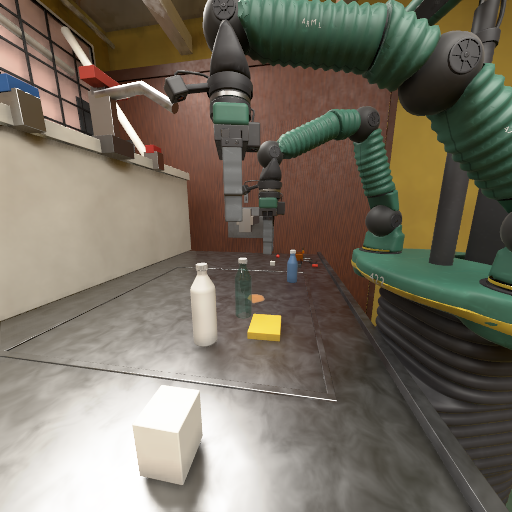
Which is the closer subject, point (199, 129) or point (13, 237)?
point (13, 237)

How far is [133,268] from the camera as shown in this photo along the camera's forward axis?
131.5cm

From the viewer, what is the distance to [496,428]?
501mm

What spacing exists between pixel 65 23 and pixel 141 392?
271.6 centimetres

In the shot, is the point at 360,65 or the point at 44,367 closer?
the point at 360,65

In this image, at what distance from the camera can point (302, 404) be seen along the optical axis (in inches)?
16.79

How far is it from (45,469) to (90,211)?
1.011m

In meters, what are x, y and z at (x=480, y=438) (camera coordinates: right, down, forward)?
(0.545, 0.443, 0.509)

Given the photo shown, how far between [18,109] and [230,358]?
3.455 ft

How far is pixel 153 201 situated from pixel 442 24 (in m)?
2.667

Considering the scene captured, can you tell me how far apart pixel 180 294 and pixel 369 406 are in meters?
0.831

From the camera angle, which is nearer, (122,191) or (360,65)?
(360,65)

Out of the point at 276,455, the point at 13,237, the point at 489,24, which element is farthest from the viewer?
the point at 13,237

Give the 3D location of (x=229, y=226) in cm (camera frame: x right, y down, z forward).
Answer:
(-26.6, -29.6, 210.7)

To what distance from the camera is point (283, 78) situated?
1.779 m

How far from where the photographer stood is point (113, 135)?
1.020 metres

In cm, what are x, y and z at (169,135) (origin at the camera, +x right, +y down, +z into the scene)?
(-83.7, -116.6, 203.1)

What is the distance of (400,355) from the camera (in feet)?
1.970

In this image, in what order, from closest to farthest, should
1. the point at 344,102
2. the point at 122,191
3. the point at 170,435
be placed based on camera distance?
the point at 170,435 < the point at 122,191 < the point at 344,102

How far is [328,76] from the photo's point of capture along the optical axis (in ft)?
5.657

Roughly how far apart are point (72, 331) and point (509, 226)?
1128 mm

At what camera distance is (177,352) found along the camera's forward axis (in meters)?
0.585

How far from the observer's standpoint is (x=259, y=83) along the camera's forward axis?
71.50 inches
